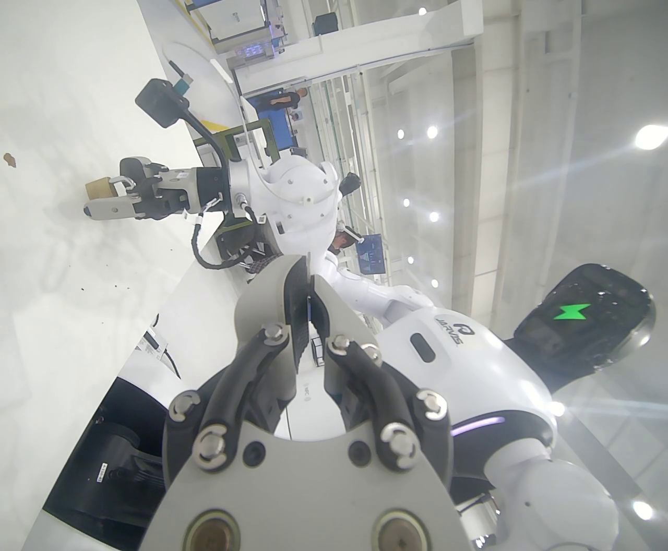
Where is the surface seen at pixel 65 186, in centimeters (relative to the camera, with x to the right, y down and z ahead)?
(-29.5, -10.9, 27.3)

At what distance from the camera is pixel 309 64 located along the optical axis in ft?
12.783

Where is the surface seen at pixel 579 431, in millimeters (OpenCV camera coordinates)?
(2732, 1586, 2311)

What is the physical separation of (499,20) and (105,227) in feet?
15.005

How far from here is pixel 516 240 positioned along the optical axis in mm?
3666

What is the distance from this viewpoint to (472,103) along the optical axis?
3.363 m

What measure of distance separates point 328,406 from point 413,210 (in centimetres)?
538.6

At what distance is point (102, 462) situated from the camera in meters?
0.534

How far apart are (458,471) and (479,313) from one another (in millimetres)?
5075

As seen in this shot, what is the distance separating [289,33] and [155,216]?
5.656 m

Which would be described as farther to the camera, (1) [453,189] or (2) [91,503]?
(1) [453,189]

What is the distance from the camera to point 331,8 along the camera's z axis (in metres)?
4.079

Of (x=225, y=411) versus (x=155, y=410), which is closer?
(x=225, y=411)

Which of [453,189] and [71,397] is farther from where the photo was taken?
[453,189]

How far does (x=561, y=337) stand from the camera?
0.430m

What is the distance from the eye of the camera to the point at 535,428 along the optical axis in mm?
334

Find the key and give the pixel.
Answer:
(309, 267)

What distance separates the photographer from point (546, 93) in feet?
8.673
